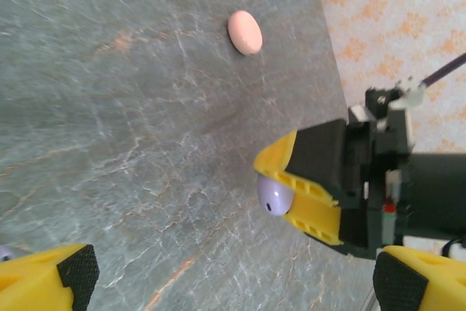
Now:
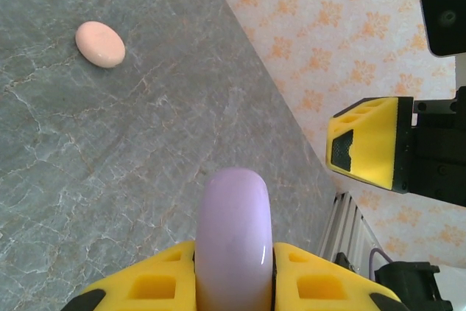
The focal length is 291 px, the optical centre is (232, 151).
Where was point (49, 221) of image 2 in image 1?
[170, 154]
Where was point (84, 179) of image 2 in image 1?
[203, 134]
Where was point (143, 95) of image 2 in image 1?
[259, 89]
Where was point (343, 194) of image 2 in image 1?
hidden
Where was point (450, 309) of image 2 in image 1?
out of view
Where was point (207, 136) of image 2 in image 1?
hidden
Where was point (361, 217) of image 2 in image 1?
hidden
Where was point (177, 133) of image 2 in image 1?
[275, 134]
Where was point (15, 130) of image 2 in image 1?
[171, 67]
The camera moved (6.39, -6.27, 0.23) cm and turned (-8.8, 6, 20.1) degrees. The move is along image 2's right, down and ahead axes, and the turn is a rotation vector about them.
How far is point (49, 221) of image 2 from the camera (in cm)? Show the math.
Same point in image 1: (170, 154)
Lens distortion: small
Without the rotation = (170, 154) rotated by (8.8, -6, -20.1) degrees = (135, 137)
Disparity in x = 135 - 49 = 86 px
Pixels from centre = 135 - 232 = -97 px
Depth = (focal length * move right - pixels from centre * move ahead) / disparity = (291 * 6.39 - (-97) * 0.23) / 86 = (1859.49 - (-22.31)) / 86 = 1881.8 / 86 = 21.9 cm
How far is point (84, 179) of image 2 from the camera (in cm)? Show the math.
Same point in image 1: (203, 134)
Lens distortion: small
Without the rotation = (203, 134) rotated by (8.8, -6, -20.1) degrees = (159, 106)
Disparity in x = 159 - 84 = 75 px
Pixels from centre = 159 - 232 = -73 px
Depth = (focal length * move right - pixels from centre * move ahead) / disparity = (291 * 6.39 - (-73) * 0.23) / 75 = (1859.49 - (-16.79)) / 75 = 1876.28 / 75 = 25.0 cm
